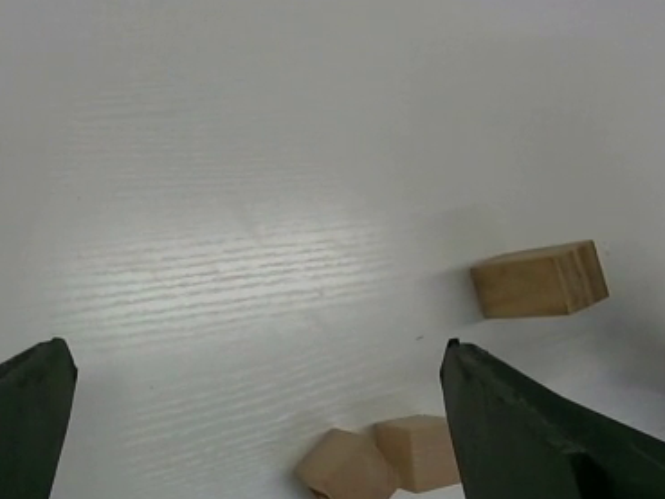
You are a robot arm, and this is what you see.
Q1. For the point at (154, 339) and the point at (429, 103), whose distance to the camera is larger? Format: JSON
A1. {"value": "point at (429, 103)"}

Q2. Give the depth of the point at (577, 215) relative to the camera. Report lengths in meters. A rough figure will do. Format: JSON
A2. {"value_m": 0.43}

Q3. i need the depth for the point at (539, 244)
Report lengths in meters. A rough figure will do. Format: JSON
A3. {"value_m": 0.41}

